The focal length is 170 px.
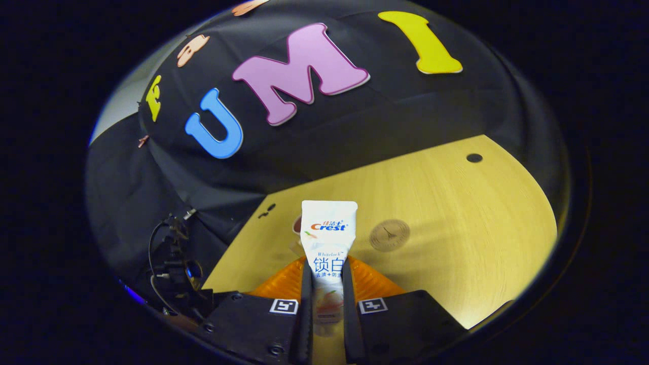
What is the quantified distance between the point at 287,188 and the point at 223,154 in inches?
14.40

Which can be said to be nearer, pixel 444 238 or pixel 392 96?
pixel 444 238

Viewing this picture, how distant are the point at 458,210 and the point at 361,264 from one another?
280 mm

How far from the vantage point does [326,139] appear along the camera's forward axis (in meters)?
0.534

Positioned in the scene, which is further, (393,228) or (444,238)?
(393,228)

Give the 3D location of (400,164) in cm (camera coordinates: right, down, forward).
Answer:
(24.9, -8.5, 49.2)

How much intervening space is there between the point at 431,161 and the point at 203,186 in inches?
46.86

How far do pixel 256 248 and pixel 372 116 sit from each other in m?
0.661

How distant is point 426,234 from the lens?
0.855 feet

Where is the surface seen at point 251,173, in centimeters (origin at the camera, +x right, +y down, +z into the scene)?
(-34.3, -7.3, 71.5)

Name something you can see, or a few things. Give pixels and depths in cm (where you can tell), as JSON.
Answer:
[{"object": "coaster", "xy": [389, 234], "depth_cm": 31.1}, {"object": "white toothpaste tube", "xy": [328, 228], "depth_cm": 13.0}, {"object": "cup", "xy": [296, 224]}, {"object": "desktop", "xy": [481, 223]}]

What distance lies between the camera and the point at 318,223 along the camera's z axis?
0.133 m

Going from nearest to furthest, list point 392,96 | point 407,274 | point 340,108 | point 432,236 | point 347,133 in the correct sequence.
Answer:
1. point 407,274
2. point 432,236
3. point 392,96
4. point 340,108
5. point 347,133

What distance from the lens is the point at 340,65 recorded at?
1.075 ft

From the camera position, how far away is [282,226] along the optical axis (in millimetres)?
562

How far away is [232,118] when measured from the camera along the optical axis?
506 mm

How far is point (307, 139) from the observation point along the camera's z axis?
0.545 m

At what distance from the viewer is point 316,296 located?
0.320 feet
